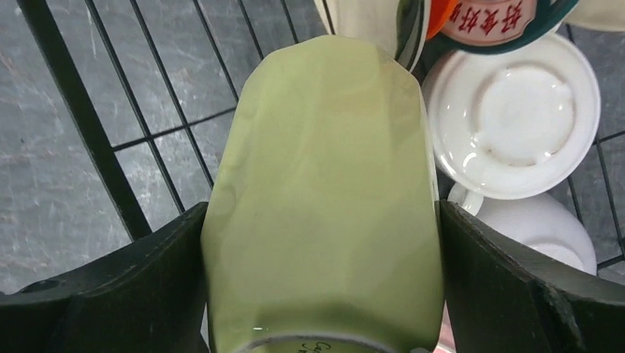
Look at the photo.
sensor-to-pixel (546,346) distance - 7.1 cm
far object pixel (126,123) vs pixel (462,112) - pixel (126,123)
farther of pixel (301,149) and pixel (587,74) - pixel (587,74)
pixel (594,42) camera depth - 29.3 cm
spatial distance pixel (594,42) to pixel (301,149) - 29.5 cm
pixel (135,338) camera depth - 8.7 cm
